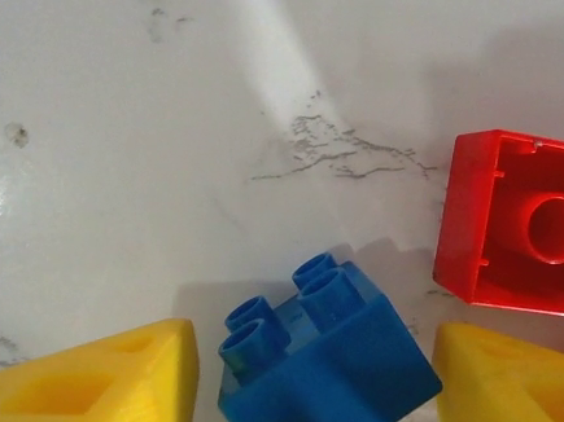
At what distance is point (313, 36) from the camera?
0.106m

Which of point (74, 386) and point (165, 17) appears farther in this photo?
point (165, 17)

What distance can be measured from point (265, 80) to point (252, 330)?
0.167 feet

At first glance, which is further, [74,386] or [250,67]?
[250,67]

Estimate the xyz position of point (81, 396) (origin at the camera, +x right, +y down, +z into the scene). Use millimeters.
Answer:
(-29, 27, 75)

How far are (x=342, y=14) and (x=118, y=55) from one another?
0.156ft

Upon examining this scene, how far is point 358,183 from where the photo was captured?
0.109 meters

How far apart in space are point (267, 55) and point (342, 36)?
1.7 cm

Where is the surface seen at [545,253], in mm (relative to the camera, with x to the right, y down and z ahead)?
(49, 8, 92)

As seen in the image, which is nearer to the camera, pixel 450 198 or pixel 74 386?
pixel 74 386

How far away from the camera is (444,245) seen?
10.4cm

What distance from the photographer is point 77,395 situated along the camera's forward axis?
75 millimetres

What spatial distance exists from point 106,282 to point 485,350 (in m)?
0.075

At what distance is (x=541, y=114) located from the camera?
11.0cm

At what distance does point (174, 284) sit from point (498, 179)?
0.227 feet

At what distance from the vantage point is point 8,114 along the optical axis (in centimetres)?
10.5

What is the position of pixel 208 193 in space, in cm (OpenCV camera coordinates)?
(-1.5, -0.4, 10.8)

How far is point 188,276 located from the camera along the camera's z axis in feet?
0.359

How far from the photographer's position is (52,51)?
104mm

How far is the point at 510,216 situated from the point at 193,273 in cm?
6.5

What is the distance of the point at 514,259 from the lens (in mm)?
93
